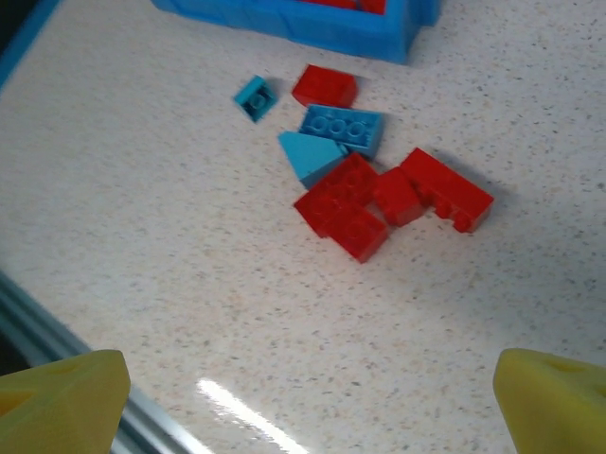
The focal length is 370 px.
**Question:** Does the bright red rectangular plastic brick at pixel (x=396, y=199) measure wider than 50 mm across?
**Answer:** nope

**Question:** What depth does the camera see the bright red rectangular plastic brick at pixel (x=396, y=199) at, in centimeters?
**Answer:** approximately 25.5 cm

